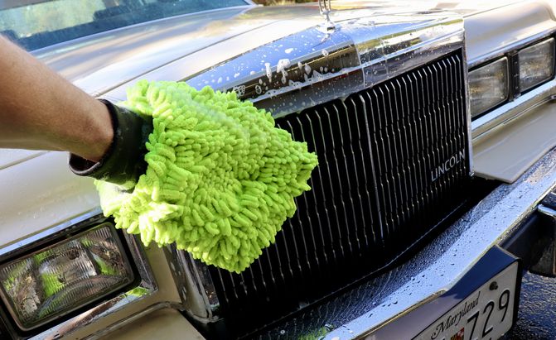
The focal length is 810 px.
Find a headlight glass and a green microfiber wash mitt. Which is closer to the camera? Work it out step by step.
Headlight glass: at (488, 86), depth ≈ 141.1 cm
Green microfiber wash mitt: at (209, 175), depth ≈ 81.1 cm
Depths: 81.1 < 141.1
Closer: green microfiber wash mitt
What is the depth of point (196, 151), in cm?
79.8
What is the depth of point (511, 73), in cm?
144.2
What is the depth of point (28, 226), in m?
0.898
